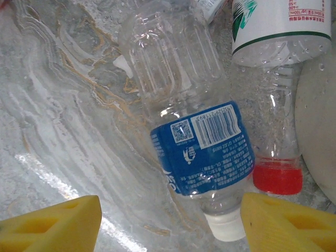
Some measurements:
what depth is the spot at (261,67) at
0.181 m.
i need the depth for the blue-label bottle at (202,152)
0.117 m.
What is the distance between the spot at (281,25) and the blue-label bottle at (202,152), measured point to point?
0.089 m.
Please report the distance between the lens and the spot at (281,25).
0.121 m.
am i right that the red-capped bottle at (278,176) is further from camera than the spot at (40,137)
Nope.
